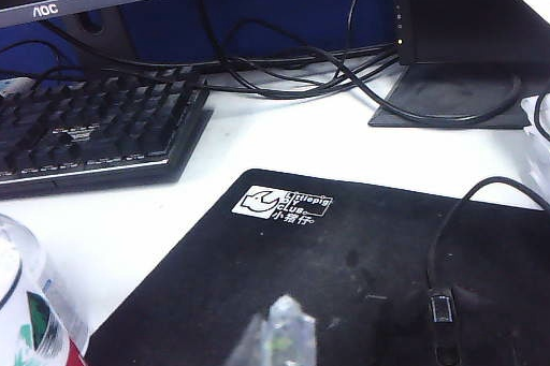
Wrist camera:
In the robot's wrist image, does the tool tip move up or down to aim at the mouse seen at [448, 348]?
That's a move down.
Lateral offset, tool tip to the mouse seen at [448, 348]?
6.4 cm to the right.
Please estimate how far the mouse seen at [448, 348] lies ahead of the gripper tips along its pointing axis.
6.8 cm more.
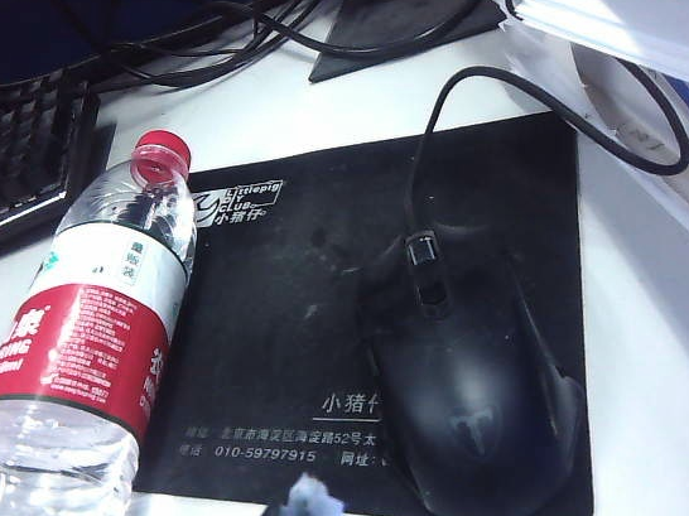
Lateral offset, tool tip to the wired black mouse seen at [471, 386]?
4.6 cm to the right.
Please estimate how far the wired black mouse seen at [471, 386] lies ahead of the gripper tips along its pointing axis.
6.8 cm more.
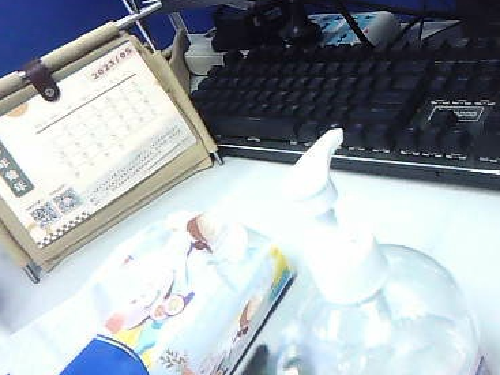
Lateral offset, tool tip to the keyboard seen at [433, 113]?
7.9 cm to the right.
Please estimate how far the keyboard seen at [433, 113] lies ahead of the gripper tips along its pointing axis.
34.7 cm more.
